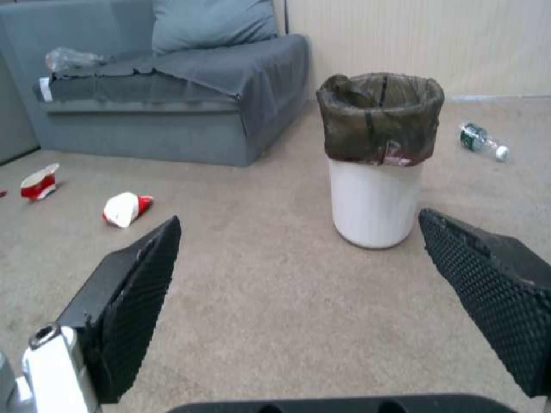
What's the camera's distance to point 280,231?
about 725 mm
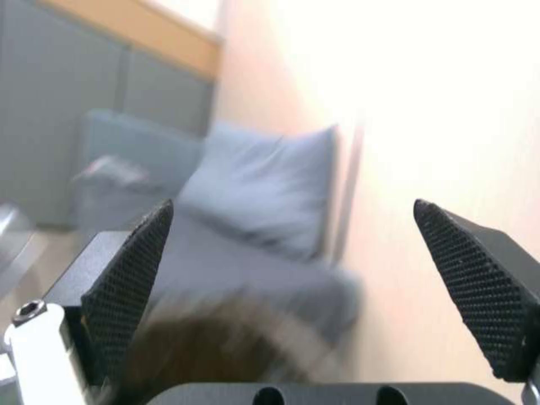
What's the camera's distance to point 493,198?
about 670 mm
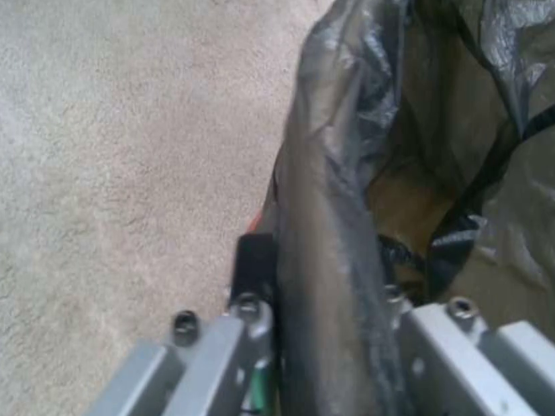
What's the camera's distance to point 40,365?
about 221 mm
